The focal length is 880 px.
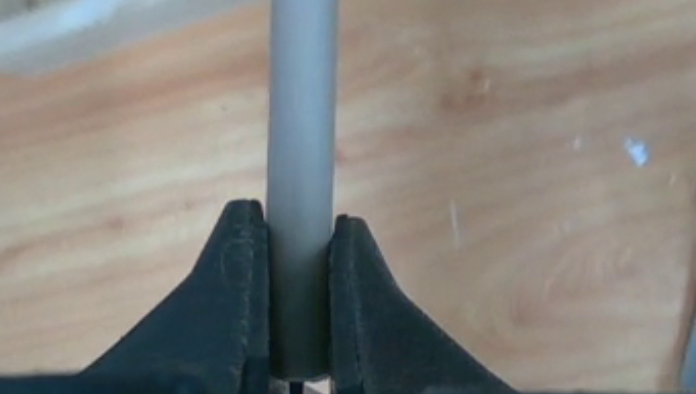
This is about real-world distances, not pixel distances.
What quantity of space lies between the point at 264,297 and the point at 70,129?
356 millimetres

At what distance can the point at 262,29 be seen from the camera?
431 millimetres

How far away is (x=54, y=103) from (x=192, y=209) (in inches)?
3.50

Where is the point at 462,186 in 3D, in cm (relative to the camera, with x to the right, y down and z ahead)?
(5.4, -0.6, 42.9)

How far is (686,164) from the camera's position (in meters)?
0.424

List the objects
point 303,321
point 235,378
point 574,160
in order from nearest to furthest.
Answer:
1. point 235,378
2. point 303,321
3. point 574,160

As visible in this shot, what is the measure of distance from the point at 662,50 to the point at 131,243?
0.275 metres

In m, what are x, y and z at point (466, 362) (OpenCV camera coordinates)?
(0.011, 0.015, 0.085)

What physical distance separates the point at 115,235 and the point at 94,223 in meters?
0.012

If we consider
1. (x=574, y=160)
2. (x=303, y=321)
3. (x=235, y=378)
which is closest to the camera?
(x=235, y=378)

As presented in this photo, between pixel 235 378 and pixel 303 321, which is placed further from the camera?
pixel 303 321

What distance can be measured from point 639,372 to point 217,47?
0.255 metres

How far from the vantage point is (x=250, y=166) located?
0.433 m

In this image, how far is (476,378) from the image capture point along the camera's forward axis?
8.5cm

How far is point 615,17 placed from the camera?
42.4 centimetres

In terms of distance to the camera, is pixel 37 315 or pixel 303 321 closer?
pixel 303 321

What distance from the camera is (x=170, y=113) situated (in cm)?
43.4

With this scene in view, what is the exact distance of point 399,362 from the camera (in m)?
0.086

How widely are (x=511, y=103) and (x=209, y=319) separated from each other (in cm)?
34.8

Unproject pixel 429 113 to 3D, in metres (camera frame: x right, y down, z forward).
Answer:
(0.039, -0.041, 0.429)

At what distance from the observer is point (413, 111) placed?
429 millimetres

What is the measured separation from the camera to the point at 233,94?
43.2 centimetres
